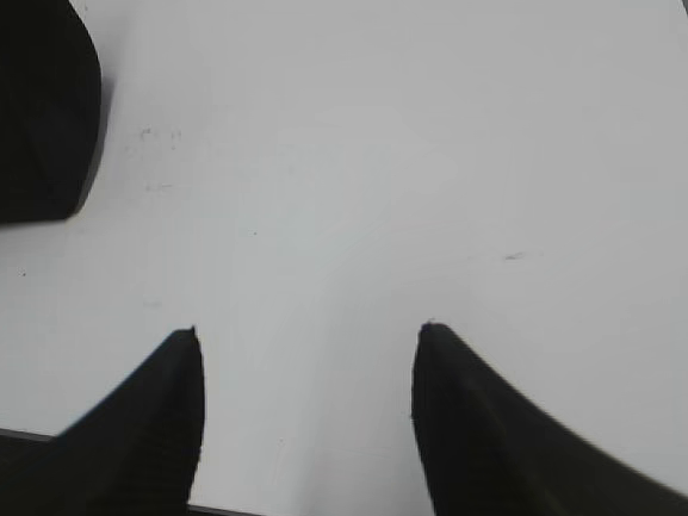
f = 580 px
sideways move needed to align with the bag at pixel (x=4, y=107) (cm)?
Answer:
Around 17.6 cm left.
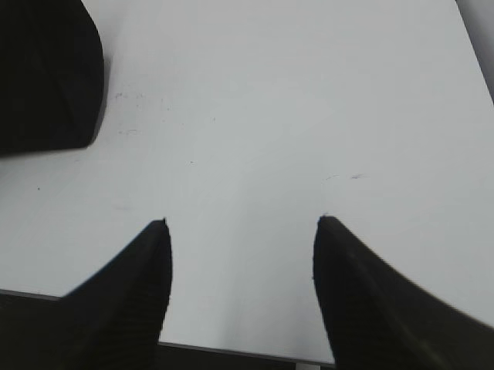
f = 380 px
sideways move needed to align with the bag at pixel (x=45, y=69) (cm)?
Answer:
Around 17.4 cm left.
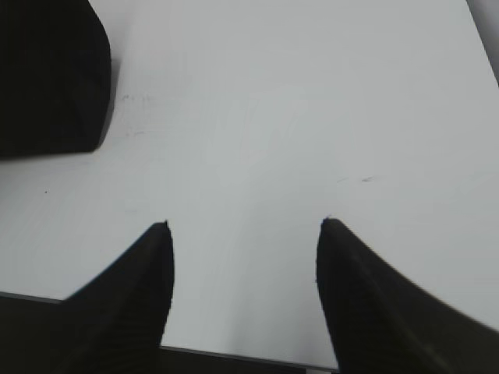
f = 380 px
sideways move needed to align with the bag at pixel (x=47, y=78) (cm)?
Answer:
Around 17.8 cm left.
